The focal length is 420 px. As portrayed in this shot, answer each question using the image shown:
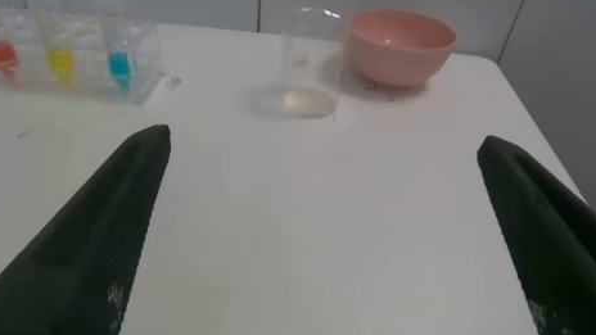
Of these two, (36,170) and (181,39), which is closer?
(36,170)

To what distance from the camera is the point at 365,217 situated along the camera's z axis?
14.96 inches

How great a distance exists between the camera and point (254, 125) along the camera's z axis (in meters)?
0.476

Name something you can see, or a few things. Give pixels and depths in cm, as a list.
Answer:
- tubes (61, 49): 46.5 cm

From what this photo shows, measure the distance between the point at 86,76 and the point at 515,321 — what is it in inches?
19.93

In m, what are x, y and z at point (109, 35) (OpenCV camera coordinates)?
(-0.203, -0.143, 0.442)

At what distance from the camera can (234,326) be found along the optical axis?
28.8 cm

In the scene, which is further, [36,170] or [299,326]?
[36,170]

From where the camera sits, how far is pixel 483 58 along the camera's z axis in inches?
26.46

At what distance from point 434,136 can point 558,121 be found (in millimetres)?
410

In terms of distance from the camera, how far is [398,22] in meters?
0.605

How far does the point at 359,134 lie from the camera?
1.579ft

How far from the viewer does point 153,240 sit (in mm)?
340

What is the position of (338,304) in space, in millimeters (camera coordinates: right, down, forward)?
(30, 101, 308)

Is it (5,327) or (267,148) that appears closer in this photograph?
(5,327)

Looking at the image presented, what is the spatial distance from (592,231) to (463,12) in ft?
2.114

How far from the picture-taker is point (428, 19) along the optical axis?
1.922 feet

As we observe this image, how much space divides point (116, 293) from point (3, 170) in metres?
0.388
